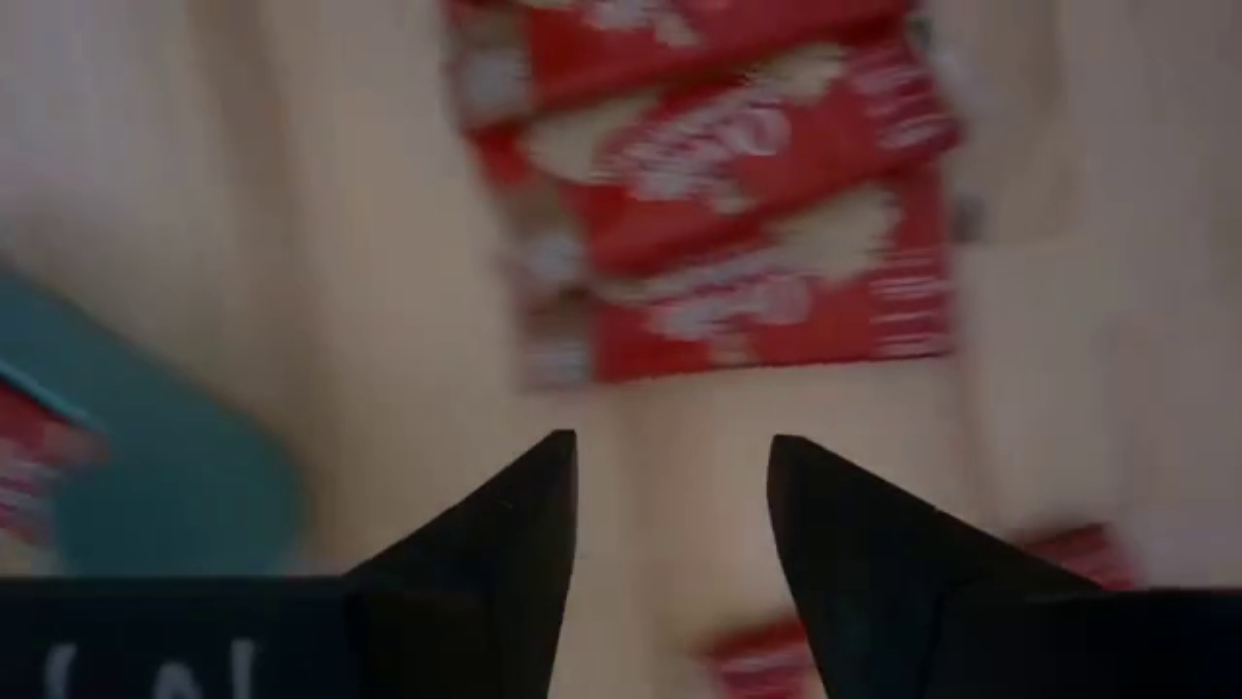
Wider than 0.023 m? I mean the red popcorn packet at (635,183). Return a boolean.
true
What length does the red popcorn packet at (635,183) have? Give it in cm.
approximately 14.7 cm
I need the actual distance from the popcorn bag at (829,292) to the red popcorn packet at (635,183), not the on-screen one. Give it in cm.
approximately 7.6 cm
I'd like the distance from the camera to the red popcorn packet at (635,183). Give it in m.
approximately 0.208 m
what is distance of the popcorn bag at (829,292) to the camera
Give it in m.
approximately 0.217 m
